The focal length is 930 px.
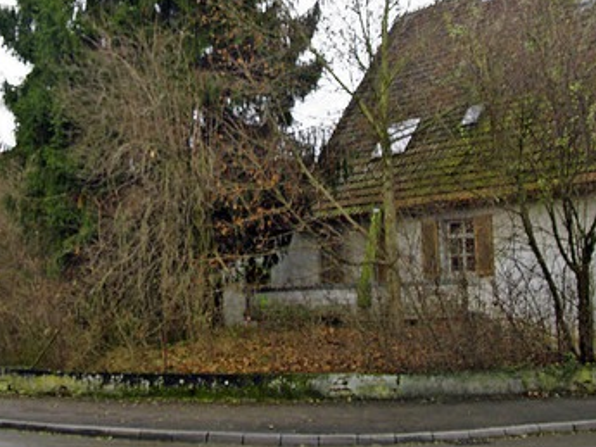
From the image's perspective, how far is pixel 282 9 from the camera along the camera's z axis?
17068 millimetres

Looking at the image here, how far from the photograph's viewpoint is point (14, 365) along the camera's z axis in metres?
16.4

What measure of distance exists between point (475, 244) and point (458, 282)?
4.34 m

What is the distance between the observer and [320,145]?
19.2 metres

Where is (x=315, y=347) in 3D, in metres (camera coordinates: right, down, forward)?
(0.30, 2.18, 16.47)

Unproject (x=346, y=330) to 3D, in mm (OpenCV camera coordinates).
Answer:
(861, 1919, 16849)

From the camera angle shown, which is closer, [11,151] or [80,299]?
[80,299]

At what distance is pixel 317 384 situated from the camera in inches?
572

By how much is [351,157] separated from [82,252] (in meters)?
6.04

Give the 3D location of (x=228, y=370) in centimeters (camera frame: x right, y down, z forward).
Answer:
(-119, 252, 1601)

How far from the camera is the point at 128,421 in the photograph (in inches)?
499

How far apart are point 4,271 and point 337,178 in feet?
23.3

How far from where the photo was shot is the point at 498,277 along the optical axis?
698 inches

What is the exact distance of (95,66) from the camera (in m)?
17.6

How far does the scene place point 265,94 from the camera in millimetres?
17839

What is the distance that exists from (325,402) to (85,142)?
6.71 metres

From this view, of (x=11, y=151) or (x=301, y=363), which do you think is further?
(x=11, y=151)

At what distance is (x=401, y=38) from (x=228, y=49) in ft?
11.4

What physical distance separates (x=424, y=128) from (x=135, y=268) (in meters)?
6.38

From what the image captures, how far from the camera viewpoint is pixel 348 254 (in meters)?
18.8
